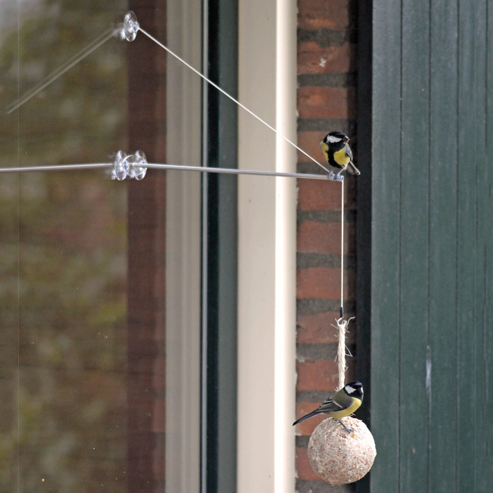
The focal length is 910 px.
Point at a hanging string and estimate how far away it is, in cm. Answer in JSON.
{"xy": [341, 322], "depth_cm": 157.3}
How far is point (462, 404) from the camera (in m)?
1.909
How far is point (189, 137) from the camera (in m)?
1.681
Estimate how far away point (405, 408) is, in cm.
189.6
